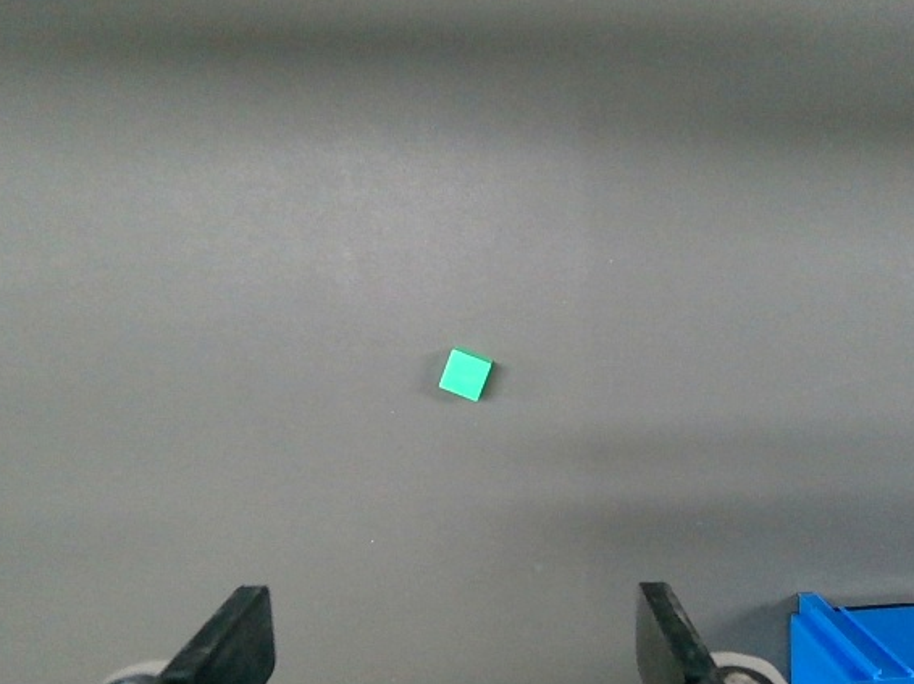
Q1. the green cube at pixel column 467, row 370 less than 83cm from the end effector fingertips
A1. yes

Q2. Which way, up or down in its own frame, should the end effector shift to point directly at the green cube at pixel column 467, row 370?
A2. up

